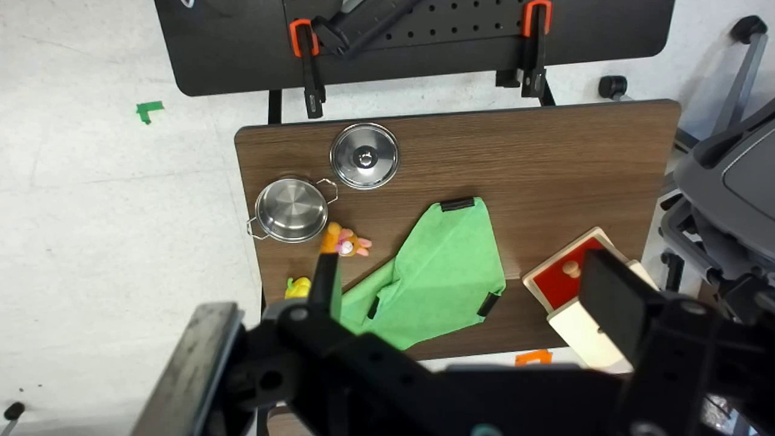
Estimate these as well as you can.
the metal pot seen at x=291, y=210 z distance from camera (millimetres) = 678
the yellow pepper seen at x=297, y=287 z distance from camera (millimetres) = 726
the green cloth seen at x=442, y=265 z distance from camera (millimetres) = 752
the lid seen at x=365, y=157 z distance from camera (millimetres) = 654
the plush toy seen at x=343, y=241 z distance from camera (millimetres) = 693
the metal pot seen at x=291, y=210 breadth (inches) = 4.2
